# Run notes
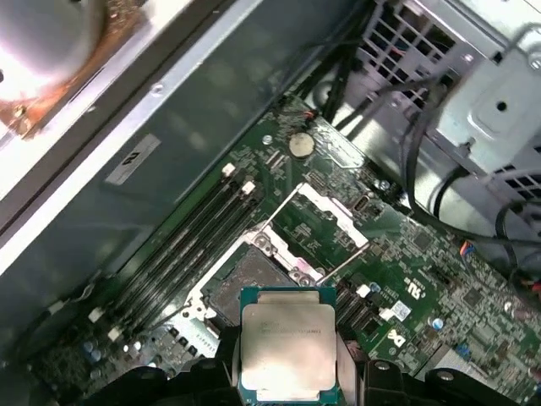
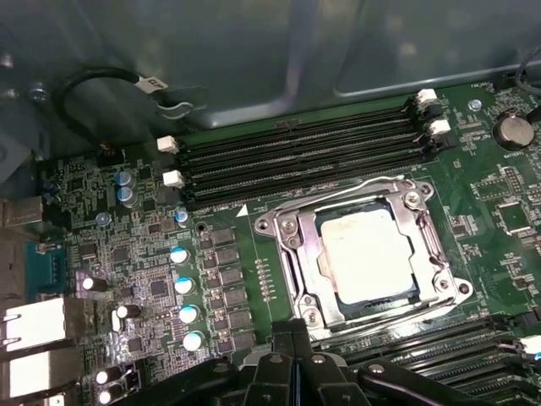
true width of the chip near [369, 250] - 1.8 inches
